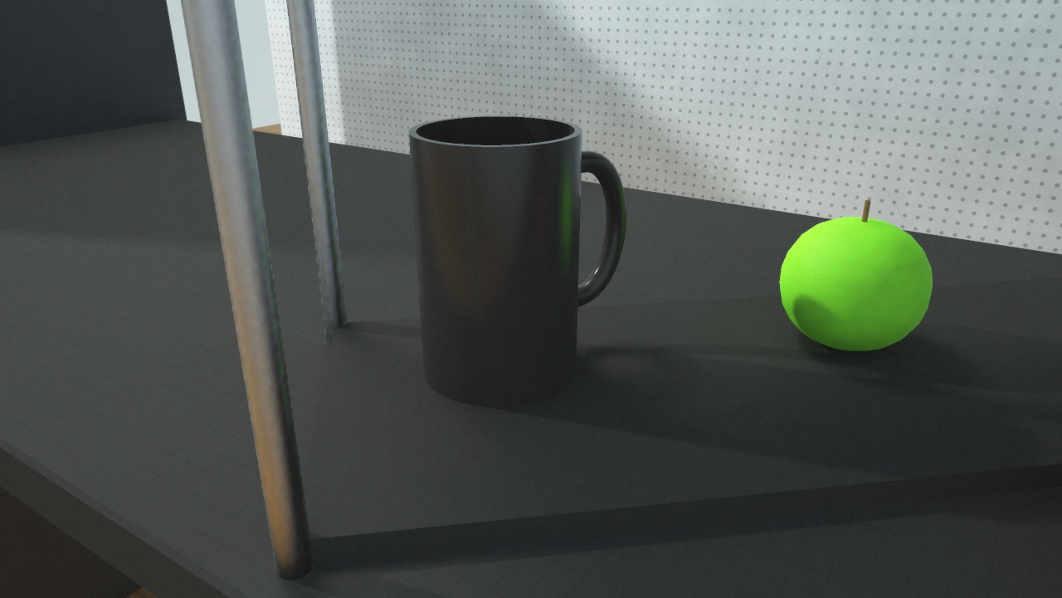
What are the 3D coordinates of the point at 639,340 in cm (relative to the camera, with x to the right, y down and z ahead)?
(5.5, 2.1, 38.5)

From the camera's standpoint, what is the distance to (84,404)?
348 millimetres

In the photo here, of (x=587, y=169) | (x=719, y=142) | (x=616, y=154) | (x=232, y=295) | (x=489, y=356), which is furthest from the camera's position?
(x=616, y=154)

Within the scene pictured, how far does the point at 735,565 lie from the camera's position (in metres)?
0.252

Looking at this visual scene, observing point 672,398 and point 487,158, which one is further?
point 672,398

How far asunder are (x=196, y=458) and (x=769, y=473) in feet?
0.746

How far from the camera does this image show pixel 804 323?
1.191ft

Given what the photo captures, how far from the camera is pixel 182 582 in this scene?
0.849ft

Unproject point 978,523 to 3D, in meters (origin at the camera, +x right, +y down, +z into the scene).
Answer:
(0.161, 0.080, 0.271)

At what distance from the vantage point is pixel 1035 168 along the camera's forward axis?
689mm

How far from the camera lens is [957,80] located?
701mm

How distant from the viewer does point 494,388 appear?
0.321 metres

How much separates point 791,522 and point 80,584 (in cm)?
116.3

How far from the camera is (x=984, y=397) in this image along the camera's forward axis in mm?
332

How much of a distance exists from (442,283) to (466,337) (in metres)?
0.025

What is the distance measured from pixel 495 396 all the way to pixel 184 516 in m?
0.127

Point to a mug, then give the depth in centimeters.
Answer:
(505, 253), 29.8 centimeters

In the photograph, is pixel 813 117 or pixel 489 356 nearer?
pixel 489 356
